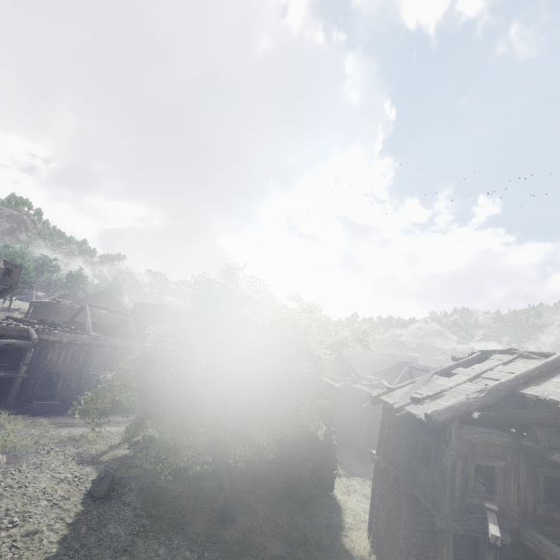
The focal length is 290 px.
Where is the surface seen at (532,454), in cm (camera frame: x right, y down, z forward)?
(874, 605, 1002)

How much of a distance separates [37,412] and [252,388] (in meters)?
18.7

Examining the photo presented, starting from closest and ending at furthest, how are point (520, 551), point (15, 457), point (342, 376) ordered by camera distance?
point (520, 551) < point (15, 457) < point (342, 376)

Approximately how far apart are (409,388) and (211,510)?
430 inches

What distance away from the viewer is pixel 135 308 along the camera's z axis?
126 feet

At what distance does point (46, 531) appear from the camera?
10.0 meters

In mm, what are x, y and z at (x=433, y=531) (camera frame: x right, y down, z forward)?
(6022, 9886, 11319)

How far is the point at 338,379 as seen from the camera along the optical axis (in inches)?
784

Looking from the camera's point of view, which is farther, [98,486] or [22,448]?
[22,448]

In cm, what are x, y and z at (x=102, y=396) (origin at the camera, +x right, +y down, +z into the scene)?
(-604, 399, 972)

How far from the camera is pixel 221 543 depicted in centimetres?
1145

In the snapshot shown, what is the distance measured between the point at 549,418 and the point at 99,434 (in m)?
23.7

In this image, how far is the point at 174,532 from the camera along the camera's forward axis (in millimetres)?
11409

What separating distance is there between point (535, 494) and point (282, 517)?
34.2ft

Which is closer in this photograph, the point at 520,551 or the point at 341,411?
the point at 520,551

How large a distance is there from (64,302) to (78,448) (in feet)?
114

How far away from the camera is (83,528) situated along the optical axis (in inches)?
417

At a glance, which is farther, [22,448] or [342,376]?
[342,376]

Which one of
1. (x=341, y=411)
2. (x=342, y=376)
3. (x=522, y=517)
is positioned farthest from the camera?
(x=342, y=376)

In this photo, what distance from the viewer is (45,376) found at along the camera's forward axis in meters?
29.4

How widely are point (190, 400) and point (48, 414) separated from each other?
16.5 m

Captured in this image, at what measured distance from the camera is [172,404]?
9665 millimetres

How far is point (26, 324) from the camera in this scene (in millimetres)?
27275
